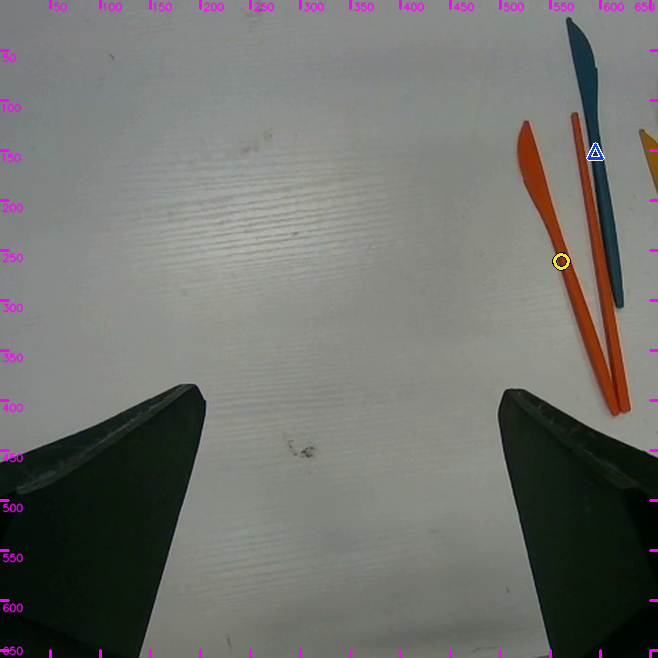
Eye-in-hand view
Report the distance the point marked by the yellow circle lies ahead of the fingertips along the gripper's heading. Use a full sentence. Along the gripper's pointing direction, the point marked by the yellow circle lies ahead of the fingertips by 16.0 centimeters.
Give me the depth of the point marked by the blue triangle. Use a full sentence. The estimated depth of the point marked by the blue triangle from the camera is 33.0 centimeters.
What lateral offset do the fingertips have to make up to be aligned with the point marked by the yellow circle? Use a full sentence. Compared with the fingertips, the point marked by the yellow circle sits off to the side by 12.1 centimeters right.
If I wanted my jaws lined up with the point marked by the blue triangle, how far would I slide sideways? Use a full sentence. To line the gripper up with the point marked by the blue triangle, it needs to move 14.5 centimeters right.
